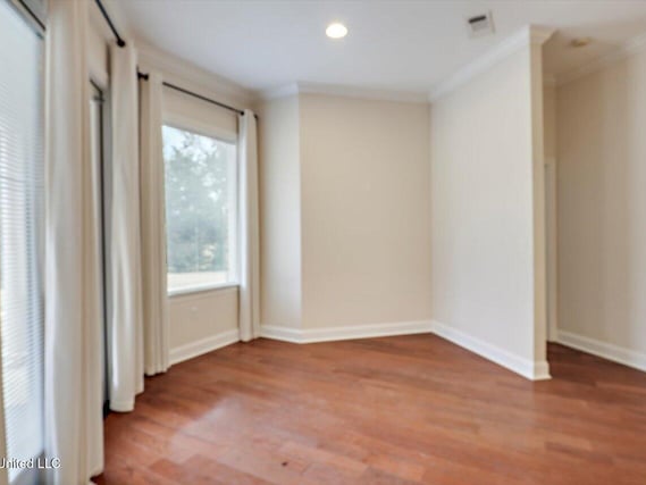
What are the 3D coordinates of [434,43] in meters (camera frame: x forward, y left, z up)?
(3.36, -0.96, 1.72)

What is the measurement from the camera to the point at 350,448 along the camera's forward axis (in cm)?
220

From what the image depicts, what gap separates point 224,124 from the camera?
4231 mm

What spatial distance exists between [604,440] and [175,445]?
2.47 meters

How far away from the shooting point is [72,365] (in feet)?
5.71

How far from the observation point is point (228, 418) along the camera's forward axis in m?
2.57

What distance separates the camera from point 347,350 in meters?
4.04

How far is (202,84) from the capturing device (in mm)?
3978

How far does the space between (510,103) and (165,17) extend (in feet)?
9.50

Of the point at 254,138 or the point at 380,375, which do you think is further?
the point at 254,138

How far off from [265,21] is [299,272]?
2.44 metres

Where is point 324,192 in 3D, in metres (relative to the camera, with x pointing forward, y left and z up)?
(4.38, -0.01, 0.56)

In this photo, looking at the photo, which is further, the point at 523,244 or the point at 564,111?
the point at 564,111

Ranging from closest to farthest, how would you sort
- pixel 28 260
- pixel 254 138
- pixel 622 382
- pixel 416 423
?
1. pixel 28 260
2. pixel 416 423
3. pixel 622 382
4. pixel 254 138

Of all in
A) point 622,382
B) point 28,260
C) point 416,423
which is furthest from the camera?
point 622,382

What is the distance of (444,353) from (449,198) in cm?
171

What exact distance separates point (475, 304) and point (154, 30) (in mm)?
3816

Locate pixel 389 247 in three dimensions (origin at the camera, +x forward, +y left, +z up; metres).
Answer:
(4.60, -0.79, -0.05)

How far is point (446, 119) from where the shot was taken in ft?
14.4

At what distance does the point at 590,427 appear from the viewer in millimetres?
2371

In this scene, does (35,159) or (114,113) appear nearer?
(35,159)

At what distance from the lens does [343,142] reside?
14.6 ft

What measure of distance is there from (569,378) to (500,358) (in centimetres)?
56
